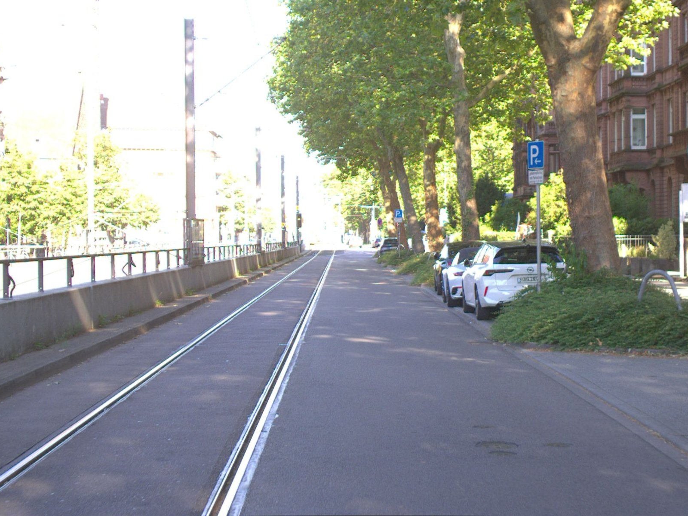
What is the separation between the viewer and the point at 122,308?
23.6 metres

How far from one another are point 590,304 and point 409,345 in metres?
2.59

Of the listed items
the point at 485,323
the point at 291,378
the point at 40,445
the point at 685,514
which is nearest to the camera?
the point at 685,514

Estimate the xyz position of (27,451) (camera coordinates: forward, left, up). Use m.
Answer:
(10.40, 2.23, -1.35)

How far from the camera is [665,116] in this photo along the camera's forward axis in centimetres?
7477

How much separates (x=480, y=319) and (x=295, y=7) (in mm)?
36626

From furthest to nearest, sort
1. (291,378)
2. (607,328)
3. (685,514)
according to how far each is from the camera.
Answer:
(607,328)
(291,378)
(685,514)

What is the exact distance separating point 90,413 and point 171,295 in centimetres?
1734

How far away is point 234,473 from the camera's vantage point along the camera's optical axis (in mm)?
9612

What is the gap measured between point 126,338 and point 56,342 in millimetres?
2147

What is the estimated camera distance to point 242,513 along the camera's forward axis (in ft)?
26.5

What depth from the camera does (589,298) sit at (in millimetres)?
20254

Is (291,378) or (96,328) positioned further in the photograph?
(96,328)

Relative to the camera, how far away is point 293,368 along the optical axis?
1700 cm

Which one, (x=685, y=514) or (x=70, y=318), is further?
(x=70, y=318)

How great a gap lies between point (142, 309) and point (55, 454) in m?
15.4

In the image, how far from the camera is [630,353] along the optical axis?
1825 centimetres

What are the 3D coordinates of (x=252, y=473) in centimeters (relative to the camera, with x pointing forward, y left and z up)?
(928, 57, -135)

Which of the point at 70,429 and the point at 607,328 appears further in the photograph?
the point at 607,328

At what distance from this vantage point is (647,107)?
7520 centimetres

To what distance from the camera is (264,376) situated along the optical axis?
51.2 feet

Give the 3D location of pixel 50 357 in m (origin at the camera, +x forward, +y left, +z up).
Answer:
(16.43, 3.26, -1.10)

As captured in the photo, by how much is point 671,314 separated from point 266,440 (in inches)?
354
